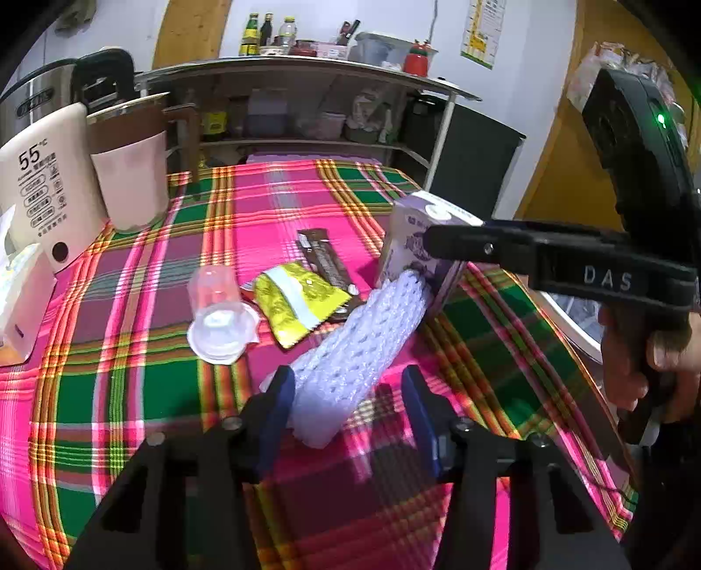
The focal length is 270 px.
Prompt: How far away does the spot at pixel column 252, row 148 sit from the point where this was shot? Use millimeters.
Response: 945 mm.

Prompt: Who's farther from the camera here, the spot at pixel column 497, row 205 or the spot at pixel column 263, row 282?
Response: The spot at pixel column 497, row 205.

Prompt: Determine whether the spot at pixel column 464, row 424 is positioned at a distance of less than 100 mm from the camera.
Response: Yep.

